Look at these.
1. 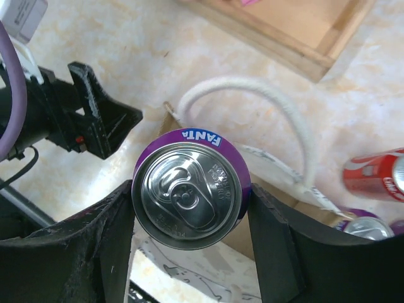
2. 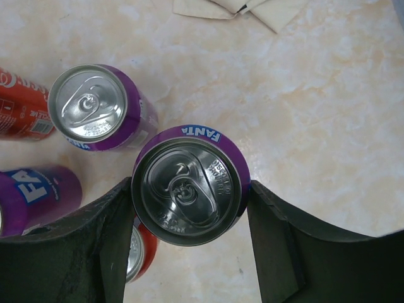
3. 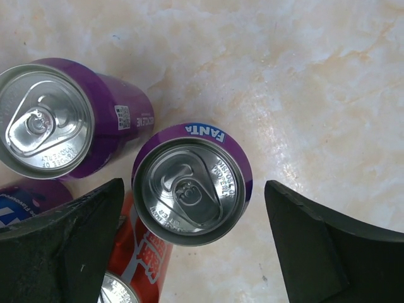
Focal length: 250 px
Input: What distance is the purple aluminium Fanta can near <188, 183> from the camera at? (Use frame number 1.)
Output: roughly 121 mm
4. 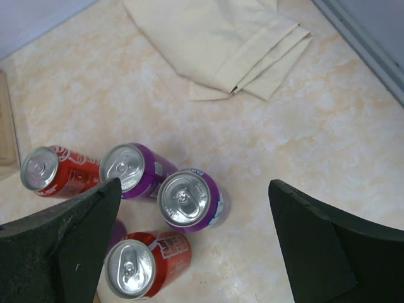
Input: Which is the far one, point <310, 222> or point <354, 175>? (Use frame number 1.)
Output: point <354, 175>
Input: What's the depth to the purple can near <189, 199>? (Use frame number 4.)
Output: roughly 240 mm
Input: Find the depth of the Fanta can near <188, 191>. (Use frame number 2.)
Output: roughly 123 mm
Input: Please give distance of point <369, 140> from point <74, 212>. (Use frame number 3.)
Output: roughly 243 mm
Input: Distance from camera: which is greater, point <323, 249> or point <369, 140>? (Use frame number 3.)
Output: point <369, 140>
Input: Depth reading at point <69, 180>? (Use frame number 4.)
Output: roughly 299 mm
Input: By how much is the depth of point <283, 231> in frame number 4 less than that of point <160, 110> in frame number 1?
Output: 296 mm
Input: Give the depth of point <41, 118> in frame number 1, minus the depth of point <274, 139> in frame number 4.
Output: -117 mm
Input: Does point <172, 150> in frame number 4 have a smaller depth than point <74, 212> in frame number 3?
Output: no
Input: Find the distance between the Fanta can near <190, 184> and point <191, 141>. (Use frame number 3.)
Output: roughly 20 mm
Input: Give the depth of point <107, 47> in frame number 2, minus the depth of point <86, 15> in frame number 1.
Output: -177 mm
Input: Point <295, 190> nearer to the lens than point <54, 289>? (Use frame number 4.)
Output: no
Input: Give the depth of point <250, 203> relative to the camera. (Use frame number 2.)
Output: roughly 136 mm
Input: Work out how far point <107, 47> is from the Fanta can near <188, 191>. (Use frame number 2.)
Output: roughly 234 mm
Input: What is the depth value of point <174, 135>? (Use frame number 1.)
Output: roughly 125 mm
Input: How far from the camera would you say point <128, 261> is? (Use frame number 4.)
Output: roughly 236 mm
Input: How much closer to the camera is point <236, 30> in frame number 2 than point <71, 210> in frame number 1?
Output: 132 mm
